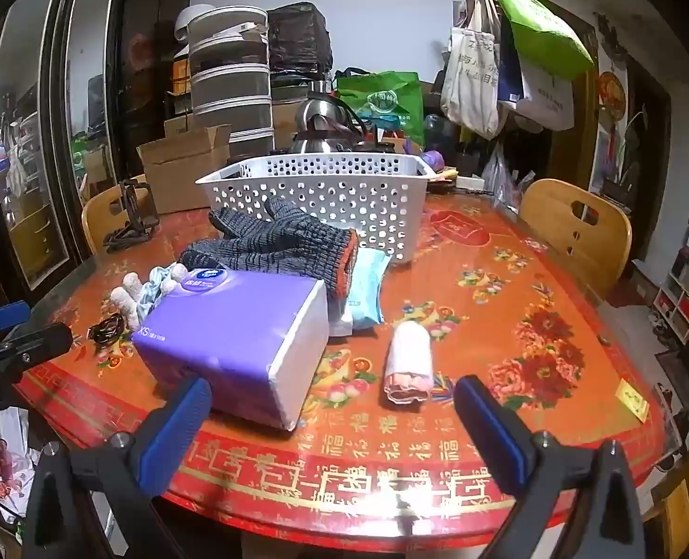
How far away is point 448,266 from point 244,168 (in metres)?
0.366

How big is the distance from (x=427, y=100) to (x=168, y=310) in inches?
55.05

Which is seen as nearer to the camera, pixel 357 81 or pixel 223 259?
pixel 223 259

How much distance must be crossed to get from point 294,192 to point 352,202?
0.067 m

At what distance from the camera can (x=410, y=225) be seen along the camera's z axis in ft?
1.087

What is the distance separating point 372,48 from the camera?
46.27 inches

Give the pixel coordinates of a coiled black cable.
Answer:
(106, 329)

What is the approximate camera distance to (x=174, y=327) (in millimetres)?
164

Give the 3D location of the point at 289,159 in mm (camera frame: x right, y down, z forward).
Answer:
(-97, -219, 483)

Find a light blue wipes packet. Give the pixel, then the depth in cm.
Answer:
(369,290), 26.9 cm

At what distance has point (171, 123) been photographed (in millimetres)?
1003

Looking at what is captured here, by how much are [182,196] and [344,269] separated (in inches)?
23.13

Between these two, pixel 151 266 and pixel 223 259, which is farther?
pixel 151 266

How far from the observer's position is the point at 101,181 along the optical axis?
1198mm

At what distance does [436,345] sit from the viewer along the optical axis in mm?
252

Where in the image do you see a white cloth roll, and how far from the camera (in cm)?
(408, 364), 19.7 cm

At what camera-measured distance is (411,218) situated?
1.067 ft

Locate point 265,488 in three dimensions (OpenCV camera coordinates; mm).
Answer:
(-49, 132, 142)

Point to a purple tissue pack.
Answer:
(237,332)

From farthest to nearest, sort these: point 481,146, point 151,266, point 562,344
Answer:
1. point 481,146
2. point 151,266
3. point 562,344

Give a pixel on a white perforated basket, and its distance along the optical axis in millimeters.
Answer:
(317,191), 310 millimeters

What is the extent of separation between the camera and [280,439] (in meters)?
0.174
